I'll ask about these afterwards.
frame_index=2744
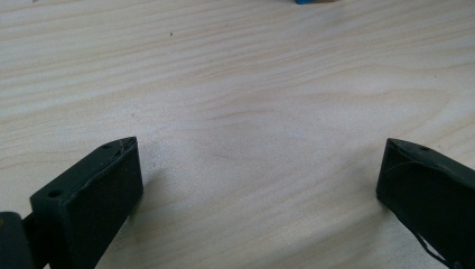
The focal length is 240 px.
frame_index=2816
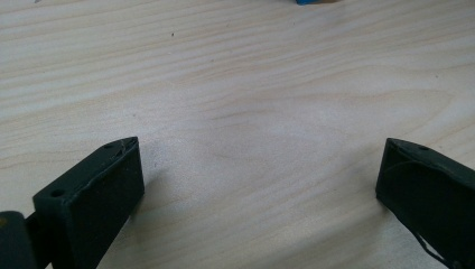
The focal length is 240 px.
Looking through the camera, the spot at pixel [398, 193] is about 77 mm away.
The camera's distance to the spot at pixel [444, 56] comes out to 127 mm.
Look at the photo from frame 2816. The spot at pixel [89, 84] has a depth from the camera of 121 mm.
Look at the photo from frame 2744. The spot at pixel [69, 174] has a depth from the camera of 62 mm.
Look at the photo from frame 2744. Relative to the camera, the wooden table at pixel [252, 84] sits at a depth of 119 mm.
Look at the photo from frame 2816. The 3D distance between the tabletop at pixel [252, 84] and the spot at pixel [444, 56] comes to 103 mm.
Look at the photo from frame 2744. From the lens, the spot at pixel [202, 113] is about 112 mm away.
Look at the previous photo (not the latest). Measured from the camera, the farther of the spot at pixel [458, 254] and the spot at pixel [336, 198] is the spot at pixel [336, 198].
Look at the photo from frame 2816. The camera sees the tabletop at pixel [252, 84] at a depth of 120 mm.
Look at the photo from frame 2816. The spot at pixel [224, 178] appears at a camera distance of 99 mm.
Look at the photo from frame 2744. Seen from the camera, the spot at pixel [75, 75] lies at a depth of 123 mm.
